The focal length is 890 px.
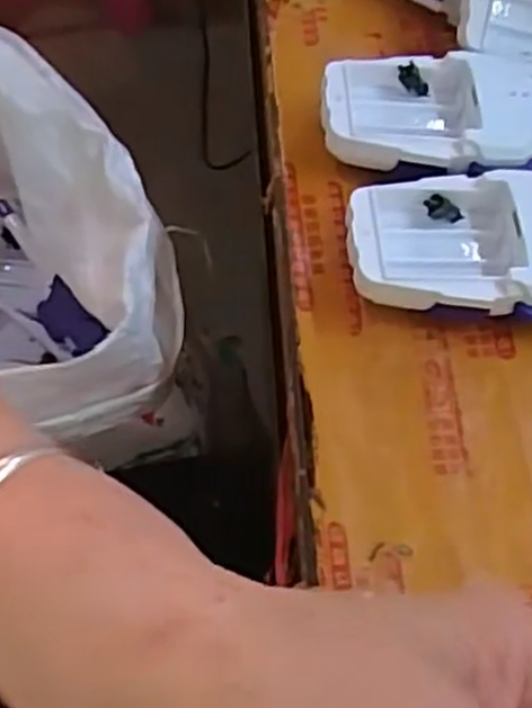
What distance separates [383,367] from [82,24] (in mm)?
1263

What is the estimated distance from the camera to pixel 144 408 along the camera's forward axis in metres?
0.443

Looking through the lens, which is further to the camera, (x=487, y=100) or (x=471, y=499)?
(x=487, y=100)

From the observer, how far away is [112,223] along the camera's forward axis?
46.5cm

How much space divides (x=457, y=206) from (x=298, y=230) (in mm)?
70

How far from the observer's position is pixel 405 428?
34.7 centimetres

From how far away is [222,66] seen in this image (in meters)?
1.455

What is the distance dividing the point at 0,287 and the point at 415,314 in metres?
0.379

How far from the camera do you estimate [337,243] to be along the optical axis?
0.392m

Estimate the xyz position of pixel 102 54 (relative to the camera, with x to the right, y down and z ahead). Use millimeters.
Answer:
(-279, -509, 1488)

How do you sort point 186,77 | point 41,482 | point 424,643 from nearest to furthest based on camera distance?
point 424,643, point 41,482, point 186,77

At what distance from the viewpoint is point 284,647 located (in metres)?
0.199

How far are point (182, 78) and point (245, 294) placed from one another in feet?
1.758

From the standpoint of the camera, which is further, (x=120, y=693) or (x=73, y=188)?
(x=73, y=188)

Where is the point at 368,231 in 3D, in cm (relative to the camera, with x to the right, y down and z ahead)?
(4.2, -5.1, 36.3)

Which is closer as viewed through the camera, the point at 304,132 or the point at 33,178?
the point at 304,132

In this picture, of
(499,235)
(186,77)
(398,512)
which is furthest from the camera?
(186,77)

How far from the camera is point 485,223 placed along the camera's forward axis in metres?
0.374

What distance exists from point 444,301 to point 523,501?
0.082m

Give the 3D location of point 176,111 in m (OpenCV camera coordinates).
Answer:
(-0.158, -0.428, 1.548)

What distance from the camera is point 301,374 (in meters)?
0.353

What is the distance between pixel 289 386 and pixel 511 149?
0.149 m

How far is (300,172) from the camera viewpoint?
15.98 inches
